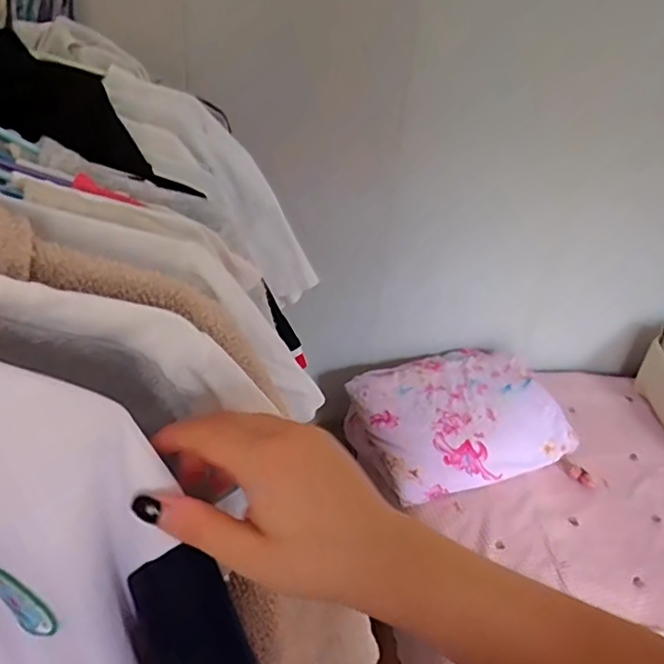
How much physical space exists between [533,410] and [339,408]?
1.614ft

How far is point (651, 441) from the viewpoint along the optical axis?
4.122 ft

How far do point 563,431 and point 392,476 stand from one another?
0.383 metres

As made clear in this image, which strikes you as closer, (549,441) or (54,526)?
(54,526)

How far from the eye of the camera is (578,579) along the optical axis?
928 millimetres

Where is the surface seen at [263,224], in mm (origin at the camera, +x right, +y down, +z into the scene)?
(-83, -130, 688)

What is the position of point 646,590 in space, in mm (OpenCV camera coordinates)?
(511, 420, 926)

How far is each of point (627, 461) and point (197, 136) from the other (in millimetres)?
1091

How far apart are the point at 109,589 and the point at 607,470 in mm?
1130

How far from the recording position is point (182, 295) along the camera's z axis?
0.363 metres

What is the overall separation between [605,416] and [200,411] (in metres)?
1.206

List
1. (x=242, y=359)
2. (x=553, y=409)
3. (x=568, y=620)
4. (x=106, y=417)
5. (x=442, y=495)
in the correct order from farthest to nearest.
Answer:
(x=553, y=409)
(x=442, y=495)
(x=242, y=359)
(x=568, y=620)
(x=106, y=417)

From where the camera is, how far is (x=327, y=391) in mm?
1469

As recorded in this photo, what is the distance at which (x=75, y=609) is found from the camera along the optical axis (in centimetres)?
28.2

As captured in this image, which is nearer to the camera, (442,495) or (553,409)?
(442,495)

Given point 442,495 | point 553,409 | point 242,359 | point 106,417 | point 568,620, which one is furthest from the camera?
point 553,409

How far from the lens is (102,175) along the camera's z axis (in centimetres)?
44.6

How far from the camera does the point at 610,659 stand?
27.6 centimetres

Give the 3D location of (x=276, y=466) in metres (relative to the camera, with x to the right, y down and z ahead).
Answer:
(-0.024, 0.058, 0.245)

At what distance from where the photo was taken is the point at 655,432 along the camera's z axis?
1293mm

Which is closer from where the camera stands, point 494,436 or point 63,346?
point 63,346

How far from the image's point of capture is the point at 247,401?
349 mm

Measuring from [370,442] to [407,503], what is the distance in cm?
15.6
